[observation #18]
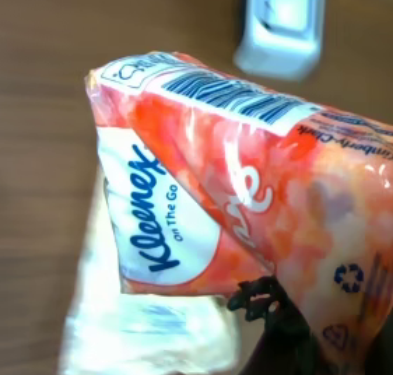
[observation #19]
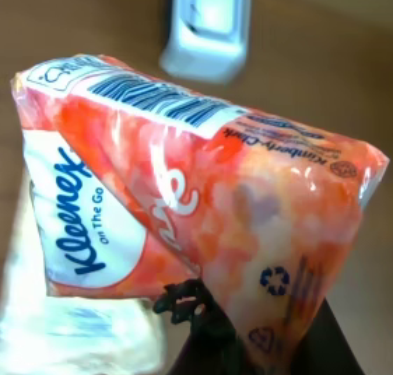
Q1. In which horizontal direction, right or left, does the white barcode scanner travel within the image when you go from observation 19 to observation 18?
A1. Right

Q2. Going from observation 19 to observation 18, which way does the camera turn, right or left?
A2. Left

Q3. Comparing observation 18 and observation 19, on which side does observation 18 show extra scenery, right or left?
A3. Left

